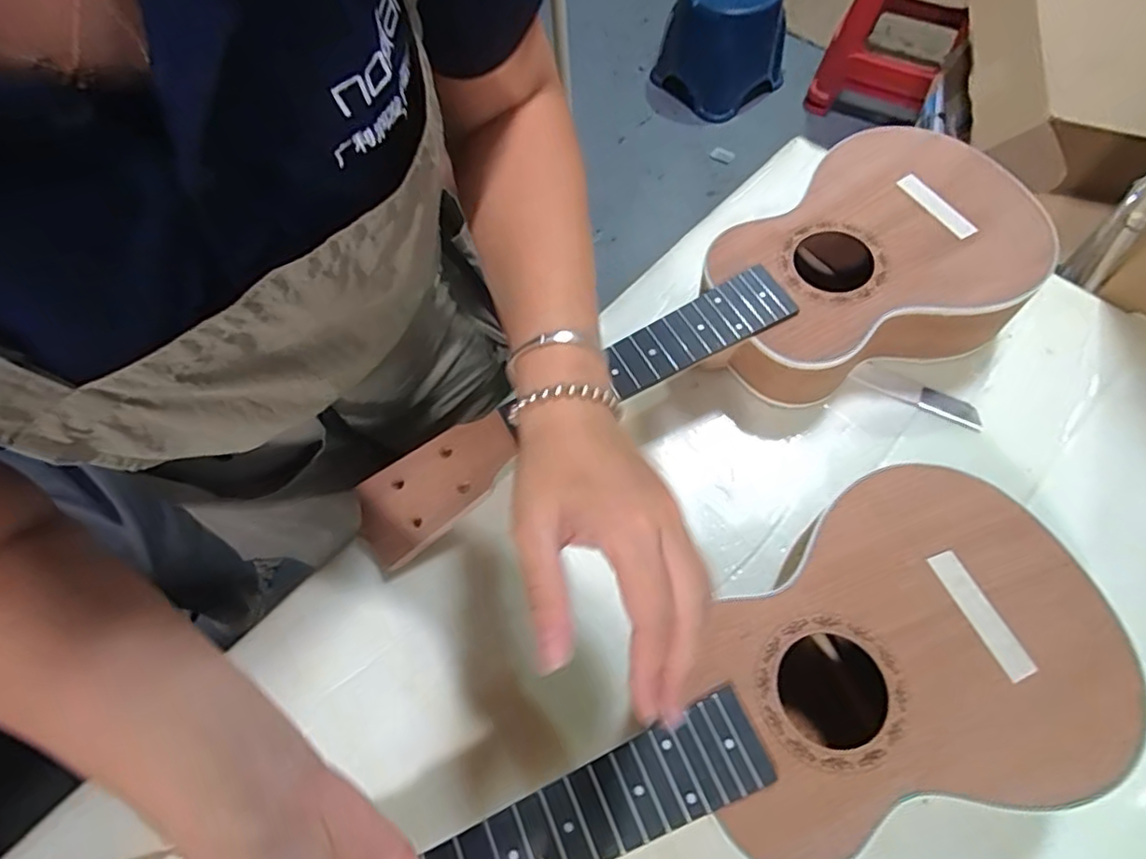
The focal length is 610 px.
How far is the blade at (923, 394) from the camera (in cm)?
45.6
